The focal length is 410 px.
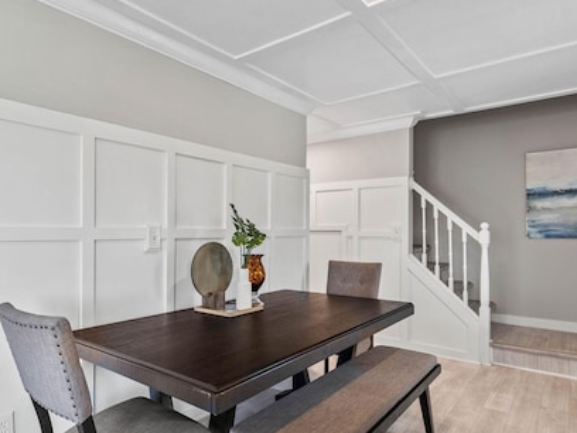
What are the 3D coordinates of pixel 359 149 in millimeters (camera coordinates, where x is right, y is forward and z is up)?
(788, 4841, 755)

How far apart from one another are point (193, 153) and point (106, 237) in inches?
31.9

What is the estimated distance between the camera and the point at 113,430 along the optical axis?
4.70 feet

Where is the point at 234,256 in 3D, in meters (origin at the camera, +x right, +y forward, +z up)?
(-0.40, 2.91, -0.29)

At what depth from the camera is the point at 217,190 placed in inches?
110

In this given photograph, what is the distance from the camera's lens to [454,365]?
388 cm

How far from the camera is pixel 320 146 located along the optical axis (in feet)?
16.9

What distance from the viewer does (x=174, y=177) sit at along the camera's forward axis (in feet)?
8.05

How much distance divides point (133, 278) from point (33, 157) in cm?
80

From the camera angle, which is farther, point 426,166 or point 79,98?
point 426,166

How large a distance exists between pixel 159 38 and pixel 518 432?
3227mm

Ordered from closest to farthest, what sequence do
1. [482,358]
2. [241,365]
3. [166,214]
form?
[241,365] → [166,214] → [482,358]

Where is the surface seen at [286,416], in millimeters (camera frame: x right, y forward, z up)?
(-13, 1570, -787)

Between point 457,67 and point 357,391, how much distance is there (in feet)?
8.10

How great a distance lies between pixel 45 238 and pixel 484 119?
15.6 ft

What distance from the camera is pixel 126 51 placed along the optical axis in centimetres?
227

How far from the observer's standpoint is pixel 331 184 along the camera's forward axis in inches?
194

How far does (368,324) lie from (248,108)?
6.25 feet

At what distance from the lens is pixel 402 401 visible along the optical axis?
1934 mm

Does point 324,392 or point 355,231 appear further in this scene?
point 355,231

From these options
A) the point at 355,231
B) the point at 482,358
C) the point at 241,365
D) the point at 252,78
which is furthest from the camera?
the point at 355,231

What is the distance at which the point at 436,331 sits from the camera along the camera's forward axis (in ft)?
13.8

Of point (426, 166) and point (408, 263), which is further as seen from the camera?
point (426, 166)
